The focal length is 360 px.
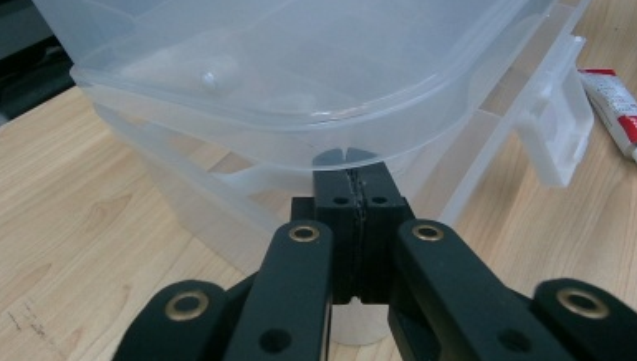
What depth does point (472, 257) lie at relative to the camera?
0.225ft

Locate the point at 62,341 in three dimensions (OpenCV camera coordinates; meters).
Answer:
(-0.145, 0.092, 0.201)

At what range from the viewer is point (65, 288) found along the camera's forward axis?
0.729ft

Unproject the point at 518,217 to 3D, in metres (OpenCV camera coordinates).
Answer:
(0.133, 0.025, 0.238)

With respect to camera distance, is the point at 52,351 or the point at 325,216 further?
the point at 52,351

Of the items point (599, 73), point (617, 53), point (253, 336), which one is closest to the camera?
point (253, 336)

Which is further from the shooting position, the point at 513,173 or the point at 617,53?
the point at 617,53

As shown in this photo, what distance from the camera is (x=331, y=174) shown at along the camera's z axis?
10.5cm

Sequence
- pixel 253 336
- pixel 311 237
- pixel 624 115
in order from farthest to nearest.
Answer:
pixel 624 115 → pixel 311 237 → pixel 253 336

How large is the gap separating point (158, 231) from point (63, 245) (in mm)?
64

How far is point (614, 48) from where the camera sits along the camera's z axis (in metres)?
0.36

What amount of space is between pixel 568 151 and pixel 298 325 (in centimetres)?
20.6

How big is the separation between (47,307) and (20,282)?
0.03 m

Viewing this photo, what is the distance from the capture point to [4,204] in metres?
0.27

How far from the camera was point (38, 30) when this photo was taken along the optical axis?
4.390ft

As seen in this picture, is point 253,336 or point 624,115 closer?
point 253,336

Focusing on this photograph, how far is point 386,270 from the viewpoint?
0.09m

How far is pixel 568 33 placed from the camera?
0.19 meters

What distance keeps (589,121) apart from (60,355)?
0.33 m

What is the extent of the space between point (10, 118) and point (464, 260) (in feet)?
6.24

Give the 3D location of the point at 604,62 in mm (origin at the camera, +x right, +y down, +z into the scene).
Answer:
(281, -116, 350)

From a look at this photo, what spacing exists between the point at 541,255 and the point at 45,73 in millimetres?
2080

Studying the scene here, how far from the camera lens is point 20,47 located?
1313mm
